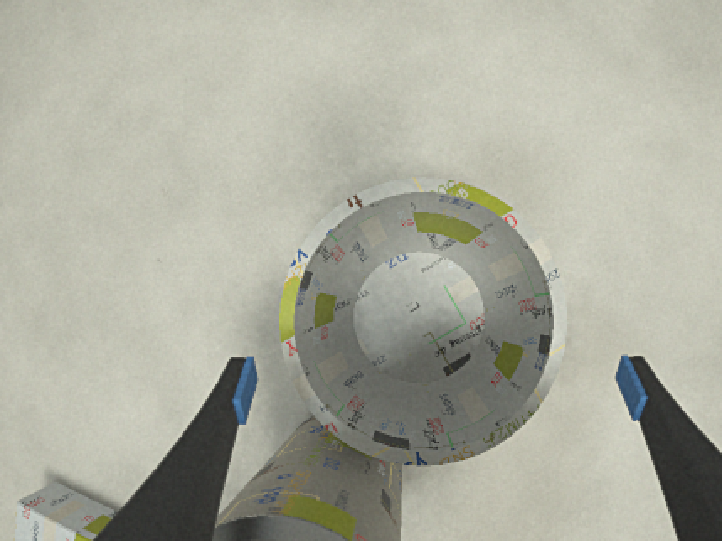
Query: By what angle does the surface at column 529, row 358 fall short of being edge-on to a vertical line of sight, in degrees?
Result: 4 degrees
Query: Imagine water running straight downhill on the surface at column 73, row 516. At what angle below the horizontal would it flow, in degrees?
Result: 90 degrees
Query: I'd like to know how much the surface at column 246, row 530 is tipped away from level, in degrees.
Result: 45 degrees
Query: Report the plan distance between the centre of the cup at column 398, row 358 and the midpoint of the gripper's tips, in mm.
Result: 11 millimeters
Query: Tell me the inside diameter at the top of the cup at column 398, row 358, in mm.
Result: 79 millimeters
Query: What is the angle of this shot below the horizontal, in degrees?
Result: 84 degrees
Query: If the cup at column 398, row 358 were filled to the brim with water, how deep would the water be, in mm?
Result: 68 millimeters
